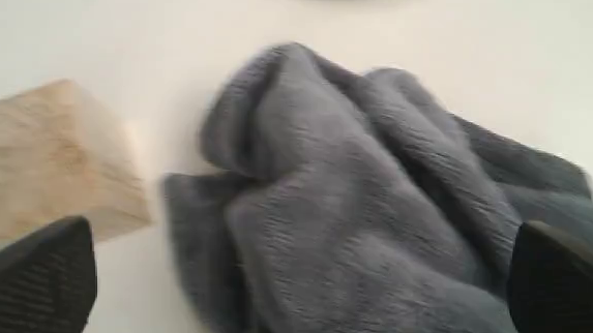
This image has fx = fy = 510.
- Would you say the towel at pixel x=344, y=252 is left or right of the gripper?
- right
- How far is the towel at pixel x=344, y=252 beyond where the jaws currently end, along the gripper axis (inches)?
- 4.2in
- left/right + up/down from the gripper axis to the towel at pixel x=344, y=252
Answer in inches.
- 0.9in right, 2.4in down
